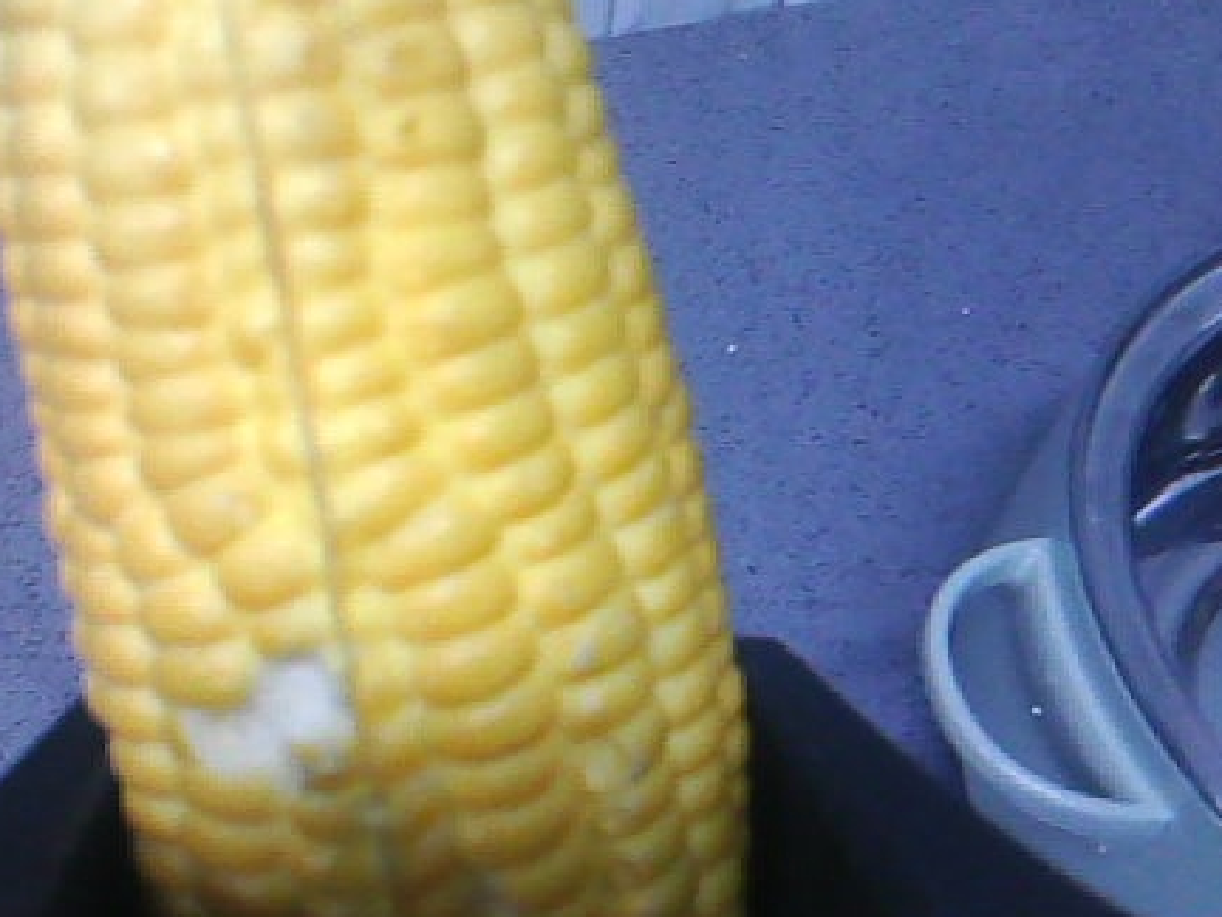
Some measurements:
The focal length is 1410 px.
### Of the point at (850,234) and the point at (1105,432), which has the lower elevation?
the point at (850,234)

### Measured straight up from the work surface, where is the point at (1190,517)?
2 inches

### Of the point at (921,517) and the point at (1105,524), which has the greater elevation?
the point at (1105,524)

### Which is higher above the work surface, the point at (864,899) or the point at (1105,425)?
the point at (864,899)

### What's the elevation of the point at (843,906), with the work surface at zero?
13 inches

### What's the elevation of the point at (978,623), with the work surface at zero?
4 inches

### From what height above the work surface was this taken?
17 inches

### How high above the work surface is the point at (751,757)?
13 inches

